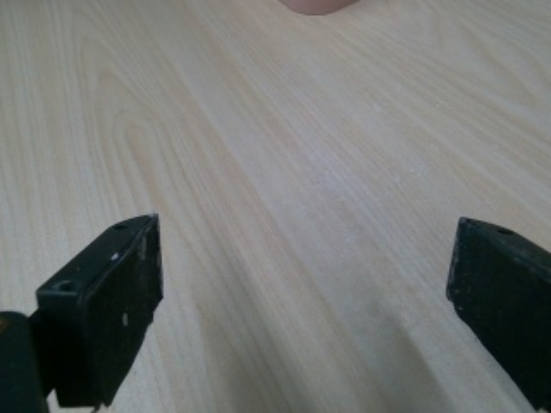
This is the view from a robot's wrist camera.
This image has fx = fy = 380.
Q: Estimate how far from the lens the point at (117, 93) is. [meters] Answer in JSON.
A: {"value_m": 0.196}
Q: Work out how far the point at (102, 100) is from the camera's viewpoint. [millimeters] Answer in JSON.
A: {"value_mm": 194}
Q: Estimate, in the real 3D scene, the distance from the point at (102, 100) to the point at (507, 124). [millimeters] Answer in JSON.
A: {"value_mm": 196}
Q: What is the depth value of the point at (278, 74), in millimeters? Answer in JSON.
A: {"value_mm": 195}
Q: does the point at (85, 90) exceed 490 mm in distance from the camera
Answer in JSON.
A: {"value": false}
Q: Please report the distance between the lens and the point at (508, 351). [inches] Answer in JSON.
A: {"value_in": 2.9}
